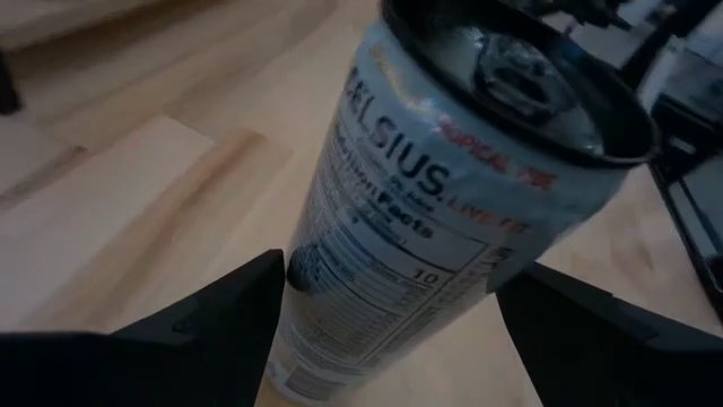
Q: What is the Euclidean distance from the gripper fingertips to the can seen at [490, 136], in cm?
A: 6.6 centimetres
